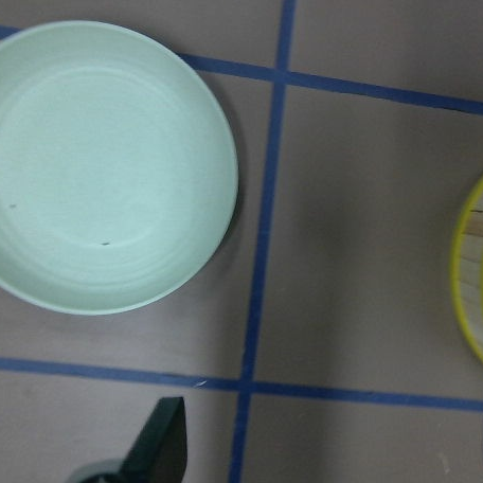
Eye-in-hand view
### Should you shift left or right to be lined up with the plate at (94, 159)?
From what I can see, left.

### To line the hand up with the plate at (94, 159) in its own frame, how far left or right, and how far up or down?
It's 158 millimeters left and 88 millimeters up.

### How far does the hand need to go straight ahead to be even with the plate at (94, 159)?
Roughly 207 millimeters ahead of the tips.

